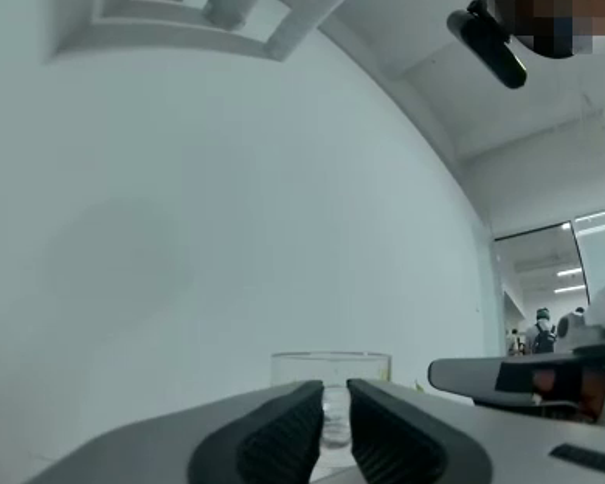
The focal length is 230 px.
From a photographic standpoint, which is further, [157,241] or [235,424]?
[157,241]

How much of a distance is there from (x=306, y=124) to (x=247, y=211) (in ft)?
1.237

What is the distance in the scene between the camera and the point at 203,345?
376 millimetres

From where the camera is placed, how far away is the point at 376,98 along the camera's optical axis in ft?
3.654

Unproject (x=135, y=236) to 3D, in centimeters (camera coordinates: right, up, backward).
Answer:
(-28.2, 1.5, -36.1)

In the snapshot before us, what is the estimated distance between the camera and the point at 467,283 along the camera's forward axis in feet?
4.284

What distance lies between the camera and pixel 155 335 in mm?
336

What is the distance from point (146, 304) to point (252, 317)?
192 millimetres

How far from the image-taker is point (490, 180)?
214.7 centimetres

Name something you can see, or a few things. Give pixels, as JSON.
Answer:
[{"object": "cup", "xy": [368, 366]}]

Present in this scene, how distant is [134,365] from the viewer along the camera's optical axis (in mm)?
303

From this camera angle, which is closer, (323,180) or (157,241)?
(157,241)

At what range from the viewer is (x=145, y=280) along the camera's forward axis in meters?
0.352

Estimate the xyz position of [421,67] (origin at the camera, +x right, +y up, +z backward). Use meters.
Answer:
(0.995, 1.589, -1.694)

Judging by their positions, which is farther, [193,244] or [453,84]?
[453,84]

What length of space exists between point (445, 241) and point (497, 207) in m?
1.578

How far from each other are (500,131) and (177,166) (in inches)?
118.93

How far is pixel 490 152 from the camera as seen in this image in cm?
219.2
